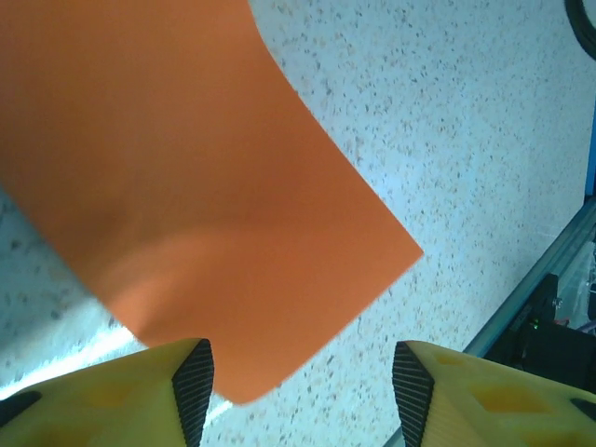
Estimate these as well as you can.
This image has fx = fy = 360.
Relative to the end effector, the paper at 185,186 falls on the left.
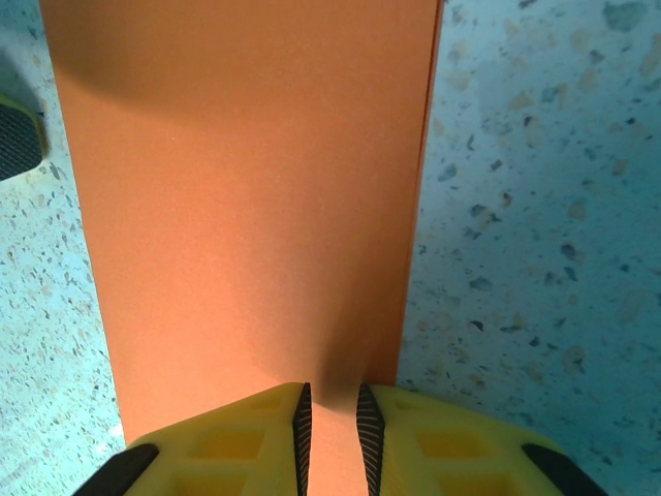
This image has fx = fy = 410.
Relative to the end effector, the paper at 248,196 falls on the left.
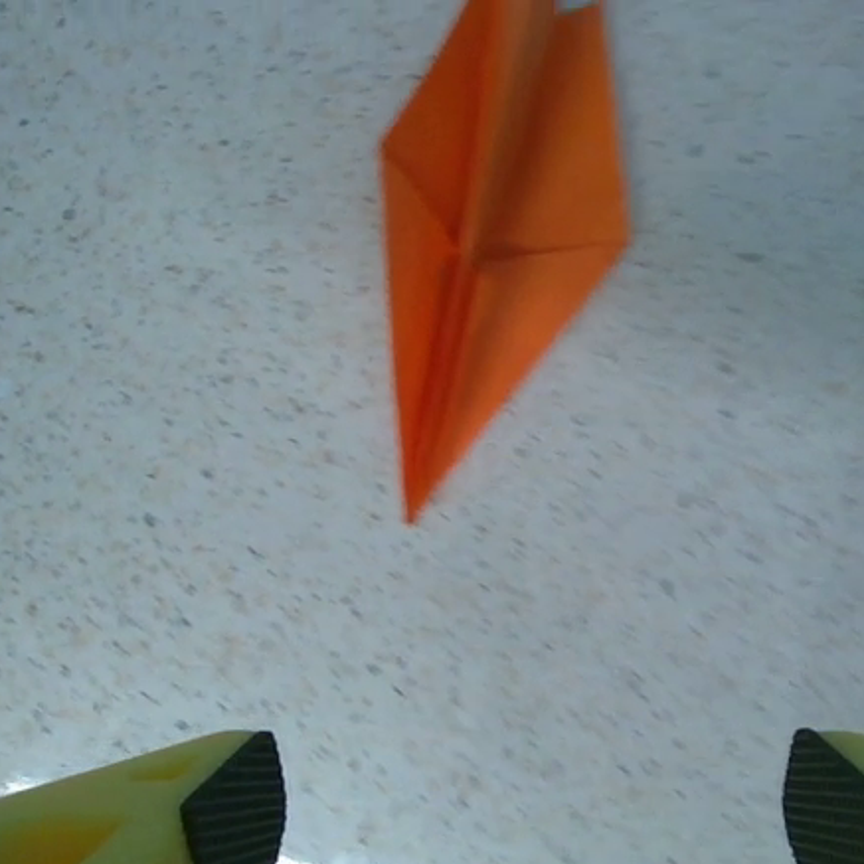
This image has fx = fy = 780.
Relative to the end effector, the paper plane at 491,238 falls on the left.
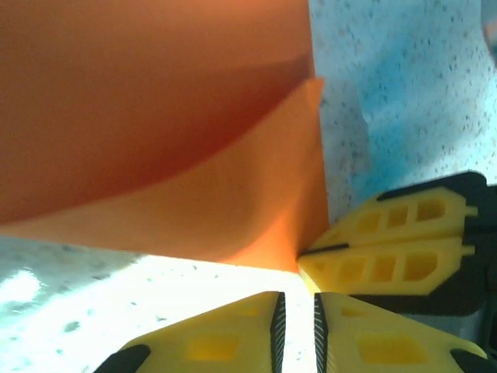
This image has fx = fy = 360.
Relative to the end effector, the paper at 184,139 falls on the left.
